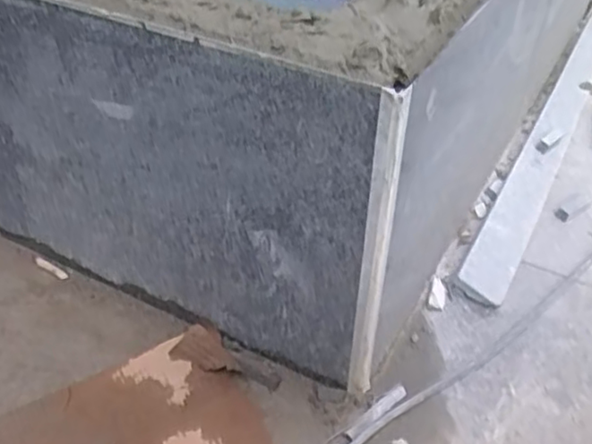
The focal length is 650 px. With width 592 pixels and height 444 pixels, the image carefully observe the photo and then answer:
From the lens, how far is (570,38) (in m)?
1.54

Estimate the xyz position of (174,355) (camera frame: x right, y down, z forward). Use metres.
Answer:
(-0.150, 0.165, 0.791)

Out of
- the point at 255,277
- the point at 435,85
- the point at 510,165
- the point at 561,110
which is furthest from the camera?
the point at 561,110

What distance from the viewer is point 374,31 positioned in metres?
0.62

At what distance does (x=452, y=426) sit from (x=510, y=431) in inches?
2.67

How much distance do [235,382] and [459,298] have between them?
33.6cm

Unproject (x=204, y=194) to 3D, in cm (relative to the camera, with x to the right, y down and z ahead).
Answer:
(-9.6, -2.8, 67.8)

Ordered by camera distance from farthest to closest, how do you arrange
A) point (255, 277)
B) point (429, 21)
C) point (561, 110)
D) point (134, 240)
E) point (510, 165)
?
point (561, 110) → point (510, 165) → point (134, 240) → point (255, 277) → point (429, 21)

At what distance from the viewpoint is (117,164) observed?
730mm

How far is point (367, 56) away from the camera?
563mm

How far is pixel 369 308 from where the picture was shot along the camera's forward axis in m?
0.66

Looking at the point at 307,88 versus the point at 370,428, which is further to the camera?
the point at 370,428

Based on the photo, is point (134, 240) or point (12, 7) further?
point (134, 240)

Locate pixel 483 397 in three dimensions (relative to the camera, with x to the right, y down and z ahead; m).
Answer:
(0.225, 0.212, 0.768)

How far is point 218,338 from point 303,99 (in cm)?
36.8

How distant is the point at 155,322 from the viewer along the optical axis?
2.737 feet

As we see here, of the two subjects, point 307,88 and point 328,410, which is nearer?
point 307,88

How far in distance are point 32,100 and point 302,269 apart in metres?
0.36

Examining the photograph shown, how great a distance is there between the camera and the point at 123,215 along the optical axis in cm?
77.4

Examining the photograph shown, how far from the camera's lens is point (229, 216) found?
26.94 inches

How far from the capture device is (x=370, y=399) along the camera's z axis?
29.74 inches

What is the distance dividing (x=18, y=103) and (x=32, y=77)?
0.05m

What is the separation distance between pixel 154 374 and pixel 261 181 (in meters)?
0.30
